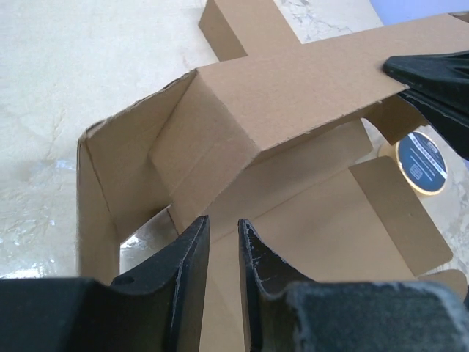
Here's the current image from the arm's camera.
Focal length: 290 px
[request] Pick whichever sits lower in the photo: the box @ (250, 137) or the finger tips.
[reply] The finger tips.
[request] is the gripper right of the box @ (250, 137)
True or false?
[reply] False.
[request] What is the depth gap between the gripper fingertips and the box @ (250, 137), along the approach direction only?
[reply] 0.7 inches.
